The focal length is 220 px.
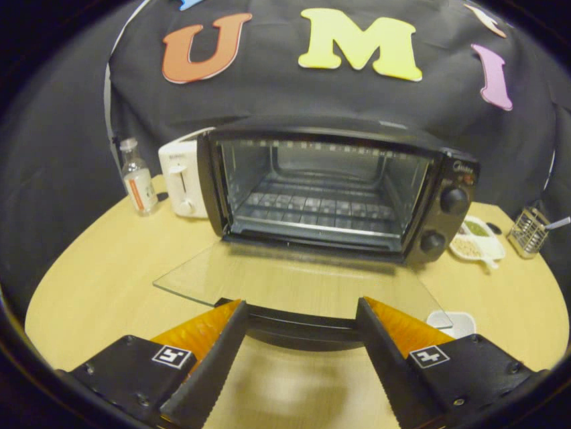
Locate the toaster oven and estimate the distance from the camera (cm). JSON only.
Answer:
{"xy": [332, 189], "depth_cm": 41.2}

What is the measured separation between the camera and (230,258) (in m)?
0.32

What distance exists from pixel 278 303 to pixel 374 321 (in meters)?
0.16

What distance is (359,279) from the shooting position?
0.893ft

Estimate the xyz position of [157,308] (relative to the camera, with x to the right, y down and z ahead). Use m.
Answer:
(-0.173, 0.139, 0.221)

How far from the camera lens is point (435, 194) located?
0.659 ft

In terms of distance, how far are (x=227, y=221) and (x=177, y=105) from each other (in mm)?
524

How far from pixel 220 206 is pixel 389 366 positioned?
0.908 ft

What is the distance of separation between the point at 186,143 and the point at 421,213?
1.285 feet

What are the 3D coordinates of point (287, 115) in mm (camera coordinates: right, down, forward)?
(1, -307, 526)

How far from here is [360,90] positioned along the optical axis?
0.46m

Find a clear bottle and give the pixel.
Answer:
(138, 179)

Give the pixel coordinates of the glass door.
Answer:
[285, 280]

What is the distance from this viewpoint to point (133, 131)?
567mm

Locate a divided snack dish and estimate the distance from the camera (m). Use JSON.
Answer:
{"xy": [476, 240], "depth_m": 0.297}

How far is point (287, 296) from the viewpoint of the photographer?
0.25m

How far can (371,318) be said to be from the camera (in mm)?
105

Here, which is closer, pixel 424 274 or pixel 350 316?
pixel 350 316

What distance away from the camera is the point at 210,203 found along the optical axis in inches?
11.11

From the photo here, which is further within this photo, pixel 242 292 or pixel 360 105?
pixel 360 105

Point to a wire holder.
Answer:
(528, 231)

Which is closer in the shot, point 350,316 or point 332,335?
point 332,335

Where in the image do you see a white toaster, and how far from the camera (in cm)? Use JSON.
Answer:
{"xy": [179, 179], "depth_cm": 34.0}
